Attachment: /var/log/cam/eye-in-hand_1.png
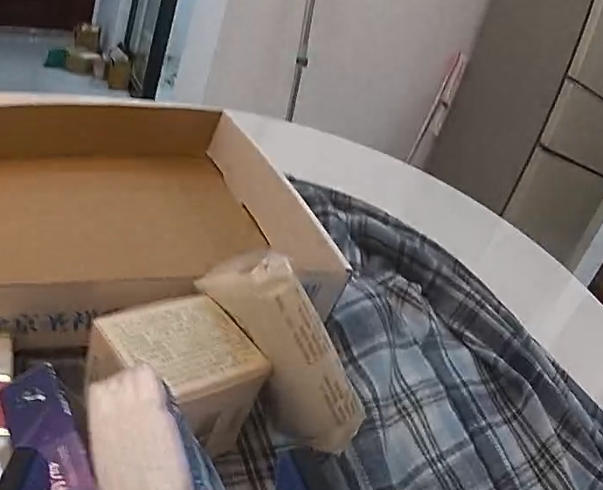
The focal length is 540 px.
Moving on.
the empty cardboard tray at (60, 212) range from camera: 29 cm
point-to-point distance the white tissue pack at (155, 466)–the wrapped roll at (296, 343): 8 cm
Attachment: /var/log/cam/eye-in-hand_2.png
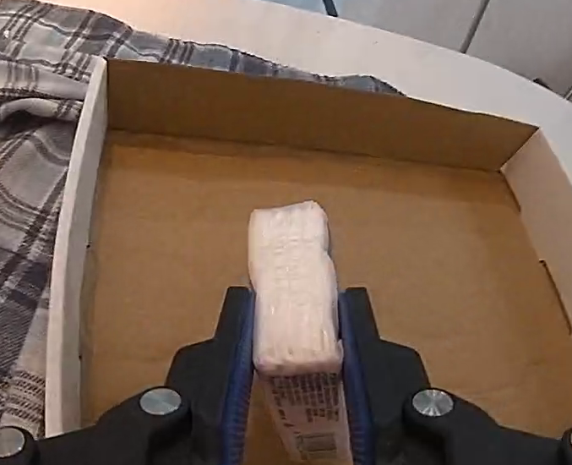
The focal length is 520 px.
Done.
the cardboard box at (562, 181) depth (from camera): 25 cm
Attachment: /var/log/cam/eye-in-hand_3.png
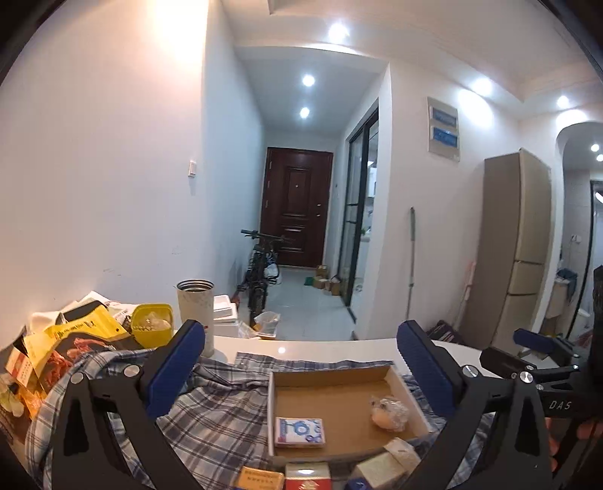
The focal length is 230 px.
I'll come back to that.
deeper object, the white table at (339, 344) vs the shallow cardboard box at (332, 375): The white table
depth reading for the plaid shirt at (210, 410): 30 cm
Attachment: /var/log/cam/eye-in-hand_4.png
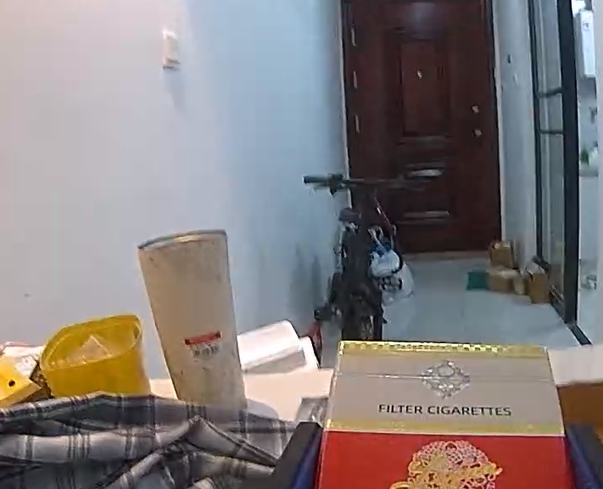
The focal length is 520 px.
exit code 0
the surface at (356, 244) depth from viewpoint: 254 cm
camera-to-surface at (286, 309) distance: 230 cm
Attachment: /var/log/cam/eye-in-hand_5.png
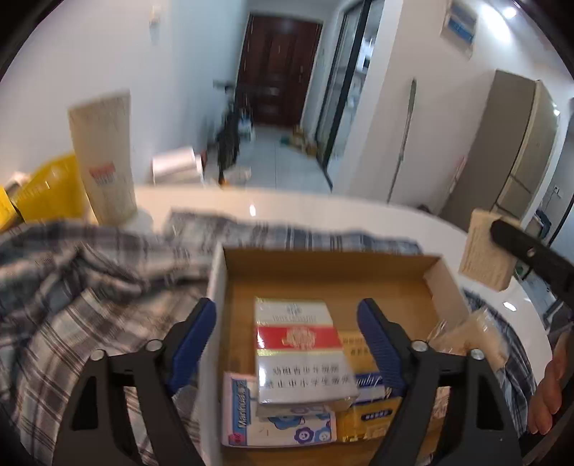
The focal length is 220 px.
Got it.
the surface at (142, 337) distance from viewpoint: 14 cm
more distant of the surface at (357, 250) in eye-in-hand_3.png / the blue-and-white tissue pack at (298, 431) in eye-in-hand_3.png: The surface at (357, 250) in eye-in-hand_3.png
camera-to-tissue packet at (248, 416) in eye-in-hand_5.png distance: 10 cm
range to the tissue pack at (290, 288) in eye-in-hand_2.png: 12 cm
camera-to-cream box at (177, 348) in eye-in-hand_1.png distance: 17 cm
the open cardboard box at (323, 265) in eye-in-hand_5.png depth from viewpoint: 19 cm
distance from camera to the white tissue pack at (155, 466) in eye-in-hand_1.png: 11 cm
